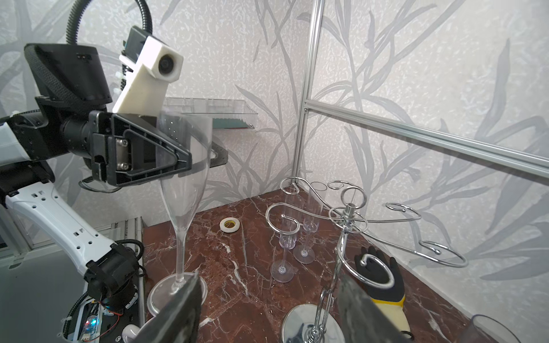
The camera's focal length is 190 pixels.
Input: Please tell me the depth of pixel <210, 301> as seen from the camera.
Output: 49.1 cm.
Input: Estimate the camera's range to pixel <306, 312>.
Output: 46.6 cm.
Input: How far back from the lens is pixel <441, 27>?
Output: 48.3 cm.
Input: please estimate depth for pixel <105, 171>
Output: 18.2 cm.
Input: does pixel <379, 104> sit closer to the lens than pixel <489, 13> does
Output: No.
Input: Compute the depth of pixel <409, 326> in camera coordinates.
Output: 47.1 cm.
